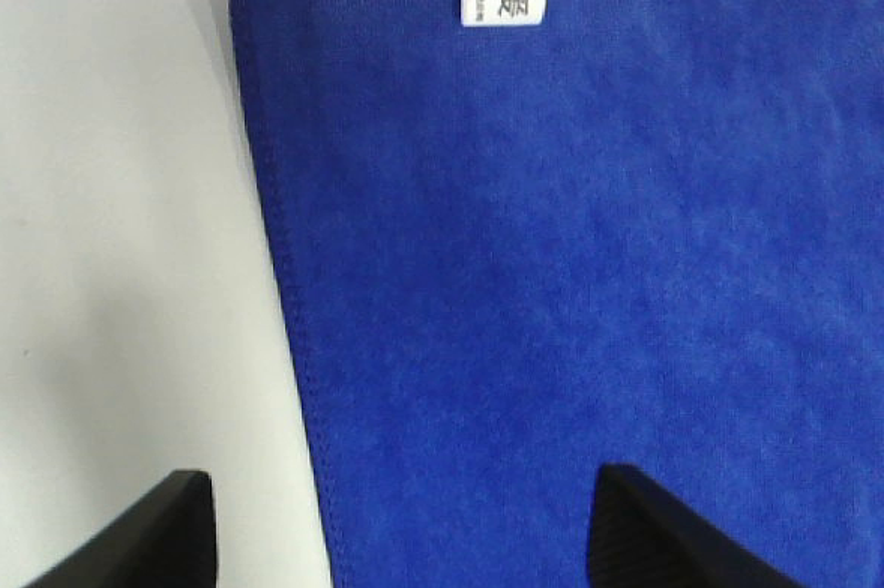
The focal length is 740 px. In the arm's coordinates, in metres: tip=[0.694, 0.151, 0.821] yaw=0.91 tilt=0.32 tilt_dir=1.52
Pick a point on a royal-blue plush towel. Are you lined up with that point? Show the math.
Royal-blue plush towel: pixel (578, 240)
Spot straight below the gripper: (308, 380)
Offset right in the image: about 0.084 m
Offset up in the image: about 0.039 m
Image right, in the arm's axes = (cos(yaw), sin(yaw)) = (cos(0.91), sin(0.91)) = (0.614, 0.790)
Image up, in the arm's axes = (-sin(yaw), cos(yaw)) = (-0.790, 0.614)
Move = offset right * image right + offset up * image up = 0.084 * (0.614, 0.790) + 0.039 * (-0.790, 0.614) = (0.021, 0.090) m
New position = tip + move = (0.694, 0.151) + (0.021, 0.090) = (0.715, 0.241) m
Length of the move = sqrt(0.021^2 + 0.090^2) = 0.092 m
Lined up (within 0.02 m)? 0.092 >= 0.02, so no
